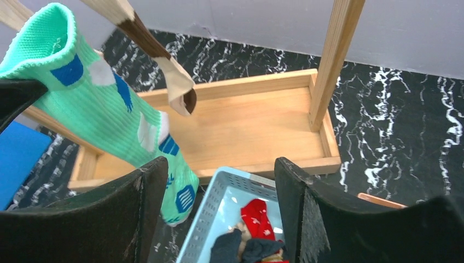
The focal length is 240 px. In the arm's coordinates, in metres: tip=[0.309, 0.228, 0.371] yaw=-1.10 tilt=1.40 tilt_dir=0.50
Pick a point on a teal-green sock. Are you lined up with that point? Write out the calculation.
Teal-green sock: at (91, 101)
Spot straight below the gripper: (259, 230)
Gap right in the picture: about -0.111 m
Gap up in the picture: about 0.064 m
Picture right, in the arm's axes = (cos(yaw), sin(yaw)) = (cos(-1.10), sin(-1.10)) = (0.454, -0.891)
Picture up, in the arm's axes = (-sin(yaw), cos(yaw)) = (0.891, 0.454)
Move = gap right * picture right + gap up * picture up = -0.111 * (0.454, -0.891) + 0.064 * (0.891, 0.454) = (0.007, 0.128) m
New position = tip + move = (0.309, 0.228) + (0.007, 0.128) = (0.316, 0.356) m
Length of the move = sqrt(0.007^2 + 0.128^2) = 0.128 m
Lined up (within 0.02 m)? 0.128 >= 0.02, so no
